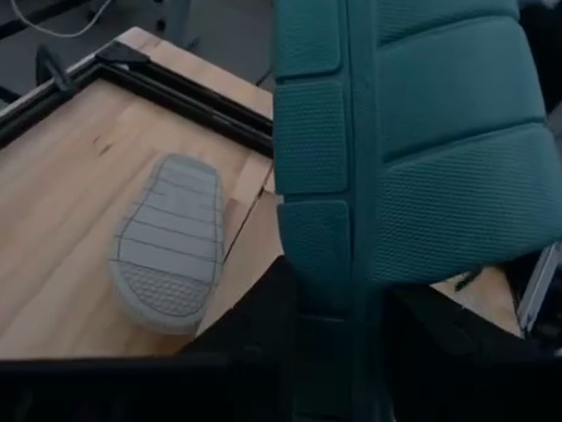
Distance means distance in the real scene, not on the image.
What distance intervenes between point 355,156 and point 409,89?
0.062 feet

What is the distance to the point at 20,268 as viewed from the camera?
38.1 cm

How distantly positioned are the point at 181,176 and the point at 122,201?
7.4 cm

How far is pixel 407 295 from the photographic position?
0.08 m

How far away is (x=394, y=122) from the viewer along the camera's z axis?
0.09m

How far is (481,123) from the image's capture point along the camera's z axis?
8.6 centimetres

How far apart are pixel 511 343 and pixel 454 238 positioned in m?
0.03

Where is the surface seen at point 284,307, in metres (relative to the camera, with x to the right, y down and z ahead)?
(0.001, 0.018, 0.076)

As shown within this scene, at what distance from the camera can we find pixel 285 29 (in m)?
0.10

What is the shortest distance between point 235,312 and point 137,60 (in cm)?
66.1

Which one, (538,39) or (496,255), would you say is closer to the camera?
(496,255)

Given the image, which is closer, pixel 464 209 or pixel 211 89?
pixel 464 209

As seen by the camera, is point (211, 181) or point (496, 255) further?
point (211, 181)

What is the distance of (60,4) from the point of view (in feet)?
7.57

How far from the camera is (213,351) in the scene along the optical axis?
0.201 feet

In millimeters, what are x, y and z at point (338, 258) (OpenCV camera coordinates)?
(13, 11, 95)

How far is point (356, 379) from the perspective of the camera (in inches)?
3.70
